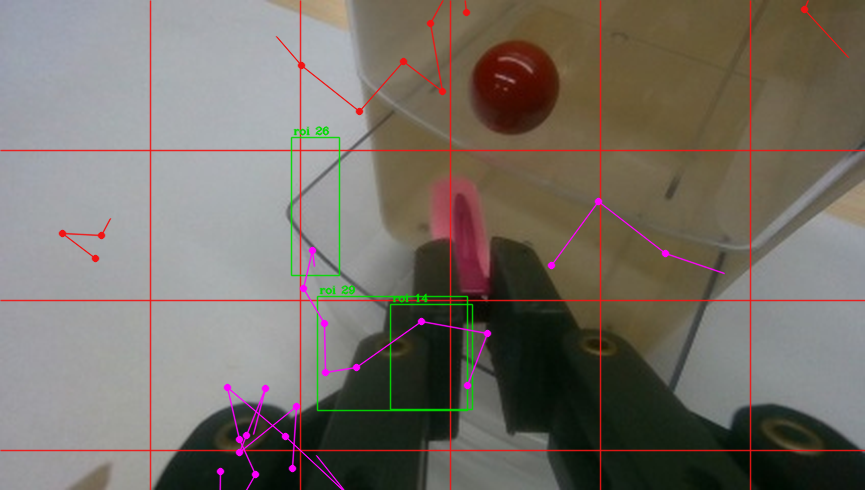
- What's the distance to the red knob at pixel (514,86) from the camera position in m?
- about 0.083 m
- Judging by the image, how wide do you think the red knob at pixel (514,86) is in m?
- about 0.017 m
